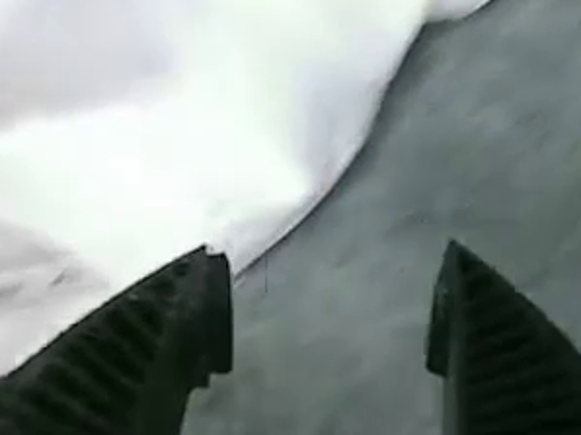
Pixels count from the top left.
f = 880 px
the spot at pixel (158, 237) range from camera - 18.9 centimeters.
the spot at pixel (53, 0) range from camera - 17.6 centimeters.
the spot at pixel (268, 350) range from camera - 19.8 centimeters.
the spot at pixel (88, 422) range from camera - 9.6 centimeters.
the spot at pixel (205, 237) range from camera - 18.8 centimeters.
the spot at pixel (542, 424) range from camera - 9.7 centimeters.
